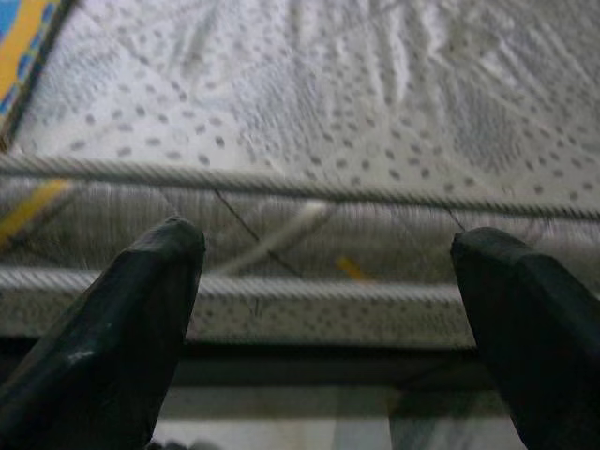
Is the distance from the camera to the point at (137, 76) smaller than the distance from the camera to the point at (298, 424)?
[1] No
[2] Yes
=> 2
What is the distance between the camera and the point at (340, 186)?
[1] 22.9cm
[2] 6.3cm
[3] 9.7cm
[4] 14.9cm
=> 1
ok so the point at (68, 325) and the point at (78, 63), which one is further away from the camera in this shot
[1] the point at (68, 325)
[2] the point at (78, 63)
=> 2
Need the closer of the point at (129, 434) and the point at (90, 67) to the camera.
[1] the point at (90, 67)
[2] the point at (129, 434)
=> 2
Find the distance between the point at (298, 424) and the point at (137, 76).
[1] 79.7cm
[2] 126.5cm
[3] 50.2cm
[4] 31.7cm
=> 3
